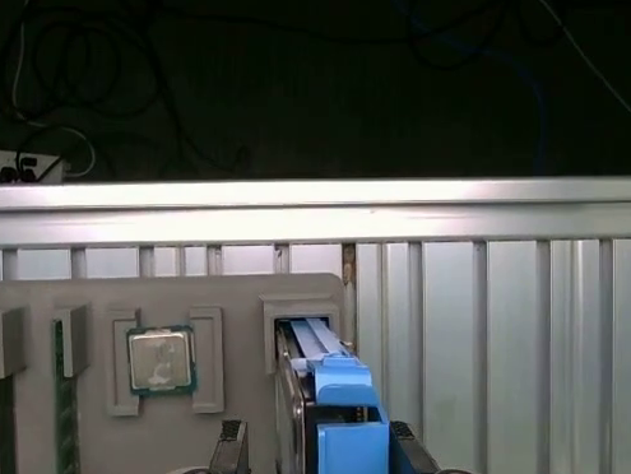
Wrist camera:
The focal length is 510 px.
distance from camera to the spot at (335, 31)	1125 mm
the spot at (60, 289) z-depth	277 mm
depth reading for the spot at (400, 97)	1140 mm
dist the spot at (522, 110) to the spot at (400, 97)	280 mm
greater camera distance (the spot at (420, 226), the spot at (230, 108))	the spot at (230, 108)
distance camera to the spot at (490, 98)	1160 mm
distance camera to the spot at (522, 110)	1168 mm
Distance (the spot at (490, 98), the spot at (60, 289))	1088 mm
